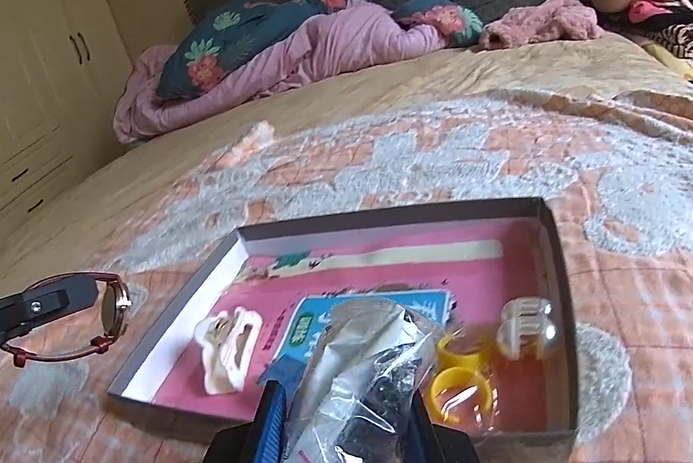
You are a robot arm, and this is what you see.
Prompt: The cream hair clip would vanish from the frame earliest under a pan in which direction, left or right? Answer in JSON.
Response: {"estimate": "right"}

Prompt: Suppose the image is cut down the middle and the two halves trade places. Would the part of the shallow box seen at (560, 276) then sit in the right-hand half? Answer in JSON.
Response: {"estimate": "no"}

